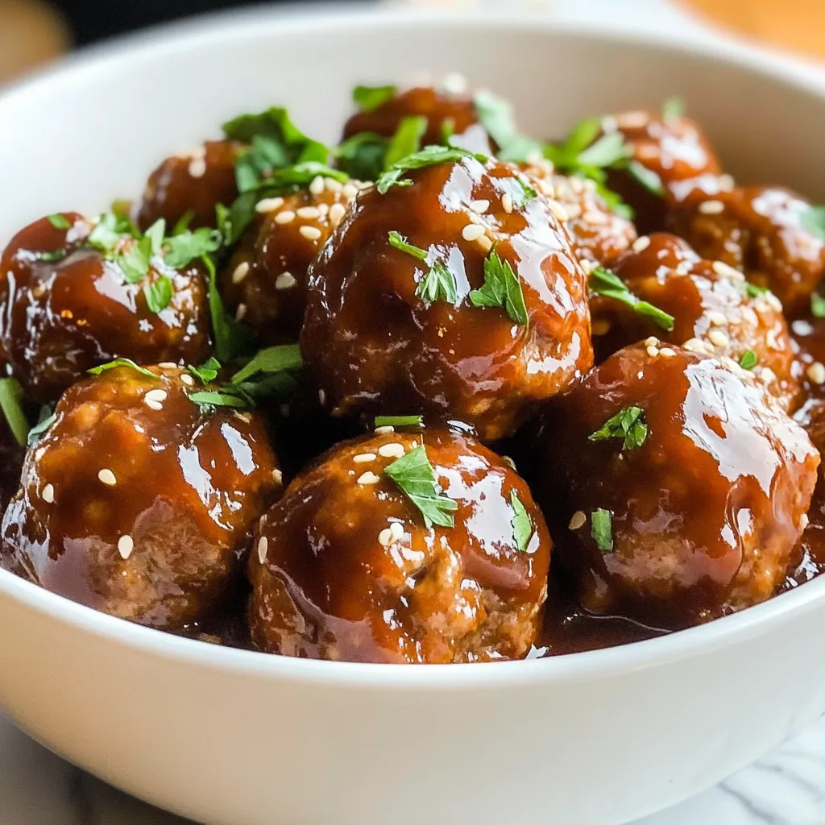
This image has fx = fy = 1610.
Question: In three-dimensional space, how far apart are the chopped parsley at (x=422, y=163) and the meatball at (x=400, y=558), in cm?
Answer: It comes to 5.6 cm.

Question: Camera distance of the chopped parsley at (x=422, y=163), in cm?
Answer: It's roughly 21.9 cm from the lens.

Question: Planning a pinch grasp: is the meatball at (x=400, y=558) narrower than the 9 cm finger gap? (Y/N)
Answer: Y

